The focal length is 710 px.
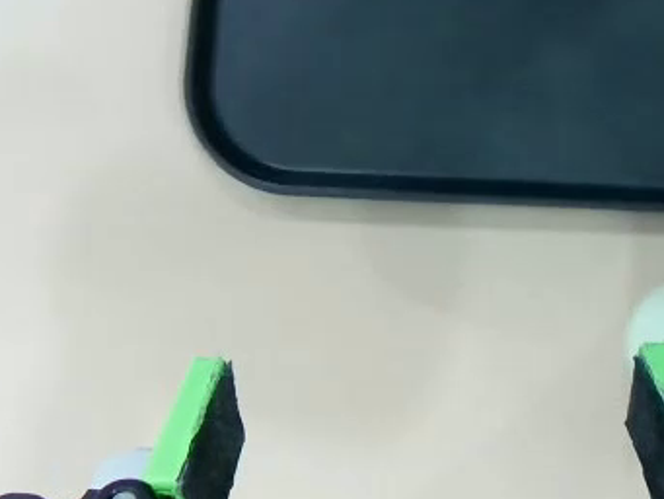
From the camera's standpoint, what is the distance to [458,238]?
36.6cm

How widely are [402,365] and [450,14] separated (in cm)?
19.0

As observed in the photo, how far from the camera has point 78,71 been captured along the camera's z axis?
0.368 metres

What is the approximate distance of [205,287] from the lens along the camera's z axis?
0.369 metres

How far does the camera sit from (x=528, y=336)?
1.204ft

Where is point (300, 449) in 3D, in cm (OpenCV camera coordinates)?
(-1.8, 10.7, 37.0)

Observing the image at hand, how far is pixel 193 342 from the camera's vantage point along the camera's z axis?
0.369 metres

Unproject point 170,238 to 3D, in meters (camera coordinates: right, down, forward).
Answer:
(-0.086, -0.005, 0.368)

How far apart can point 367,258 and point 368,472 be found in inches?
4.57

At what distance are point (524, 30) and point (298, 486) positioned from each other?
27.7cm

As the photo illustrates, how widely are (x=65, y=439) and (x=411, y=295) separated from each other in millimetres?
210

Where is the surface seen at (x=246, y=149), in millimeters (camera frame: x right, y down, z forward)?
(-45, -52, 366)

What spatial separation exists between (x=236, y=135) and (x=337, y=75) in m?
0.062

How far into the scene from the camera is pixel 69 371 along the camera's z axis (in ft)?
1.216

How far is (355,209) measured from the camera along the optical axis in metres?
0.367

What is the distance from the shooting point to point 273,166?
365mm

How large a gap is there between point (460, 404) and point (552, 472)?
6.7 centimetres

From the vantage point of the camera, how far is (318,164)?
1.197 ft
